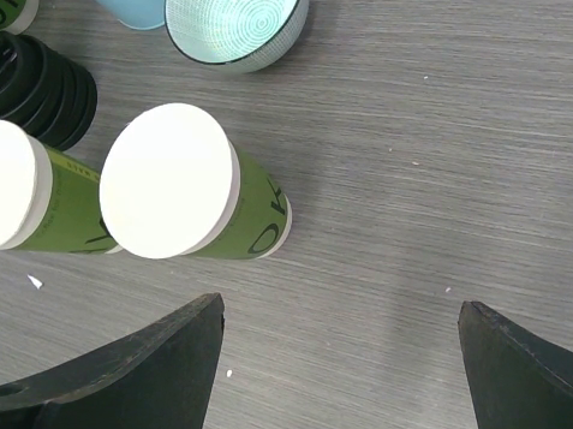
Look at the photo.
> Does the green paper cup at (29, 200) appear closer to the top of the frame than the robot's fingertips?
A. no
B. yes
B.
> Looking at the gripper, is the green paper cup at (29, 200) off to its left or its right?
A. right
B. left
B.
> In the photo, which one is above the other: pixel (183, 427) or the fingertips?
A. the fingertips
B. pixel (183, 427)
A.
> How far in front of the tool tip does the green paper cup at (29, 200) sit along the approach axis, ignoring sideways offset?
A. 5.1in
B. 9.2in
A.
